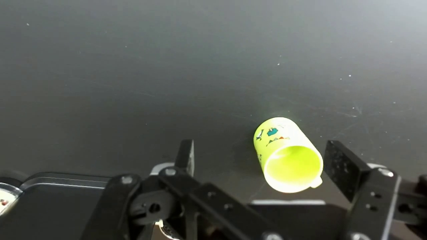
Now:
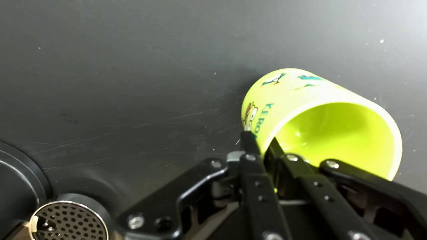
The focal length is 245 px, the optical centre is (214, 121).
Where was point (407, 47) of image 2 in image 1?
[367, 75]
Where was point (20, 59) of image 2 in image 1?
[136, 132]
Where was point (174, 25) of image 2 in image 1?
[222, 94]
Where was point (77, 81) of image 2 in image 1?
[170, 136]
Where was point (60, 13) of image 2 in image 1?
[156, 103]
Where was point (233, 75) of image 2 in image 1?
[262, 113]
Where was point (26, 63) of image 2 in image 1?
[140, 133]
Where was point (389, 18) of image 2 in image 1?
[352, 61]
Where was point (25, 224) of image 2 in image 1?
[156, 223]
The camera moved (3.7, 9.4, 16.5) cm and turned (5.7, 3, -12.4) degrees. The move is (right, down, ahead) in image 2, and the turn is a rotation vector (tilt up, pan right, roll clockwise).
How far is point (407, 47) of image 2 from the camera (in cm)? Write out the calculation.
Same point in image 1: (367, 75)
Lens distortion: small
With the camera's turn undone = (367, 75) rotated by (-5.7, -3, 12.4) degrees = (352, 132)
Shift in y = 132 - 47 = 85 px
Pixels from centre = 132 - 121 = 11 px
Depth = (focal length × move down - pixels from centre × move ahead) / shift = (245 × 9.4 - 11 × 16.5) / 85 = (2303 - 181.5) / 85 = 2121.5 / 85 = 25.0 cm
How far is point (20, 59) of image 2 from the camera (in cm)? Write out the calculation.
Same point in image 1: (136, 132)
Lens distortion: small
With the camera's turn undone = (136, 132) rotated by (-5.7, -3, 12.4) degrees = (118, 138)
Shift in x = 118 - 20 = 98 px
Pixels from centre = 118 - 214 = -96 px
Depth = (focal length × move right - pixels from centre × move ahead) / shift = (245 × 3.7 - (-96) × 16.5) / 98 = (906.5 - (-1584)) / 98 = 2490.5 / 98 = 25.4 cm
